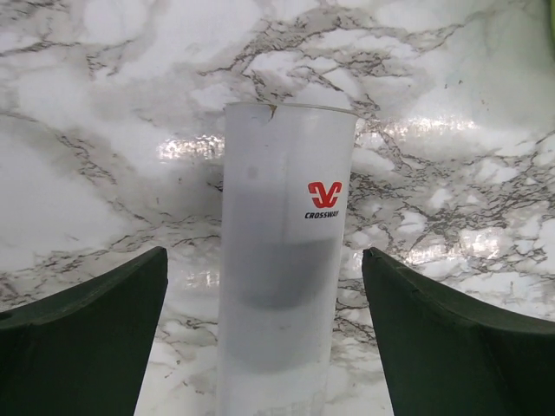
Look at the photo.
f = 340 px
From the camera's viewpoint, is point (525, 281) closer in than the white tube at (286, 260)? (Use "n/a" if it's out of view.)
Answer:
no
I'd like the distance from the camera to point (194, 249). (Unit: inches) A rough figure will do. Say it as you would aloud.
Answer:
nine inches
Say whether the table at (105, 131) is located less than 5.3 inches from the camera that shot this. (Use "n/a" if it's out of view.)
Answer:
no
